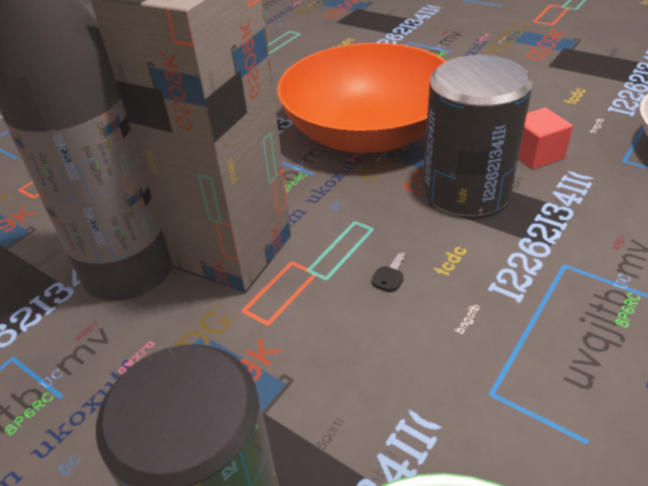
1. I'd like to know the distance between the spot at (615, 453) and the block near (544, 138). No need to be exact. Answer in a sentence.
Taking depth into account, the spot at (615, 453) and the block near (544, 138) are 27 cm apart.
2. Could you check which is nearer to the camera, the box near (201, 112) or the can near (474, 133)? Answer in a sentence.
The nearer to the camera, of the box near (201, 112) and the can near (474, 133), is the box.
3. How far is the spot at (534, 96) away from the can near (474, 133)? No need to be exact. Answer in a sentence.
The distance separating the spot at (534, 96) and the can near (474, 133) is roughly 23 cm.
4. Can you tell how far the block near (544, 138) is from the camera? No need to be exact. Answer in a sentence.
The camera sees the block near (544, 138) at a depth of 52 cm.
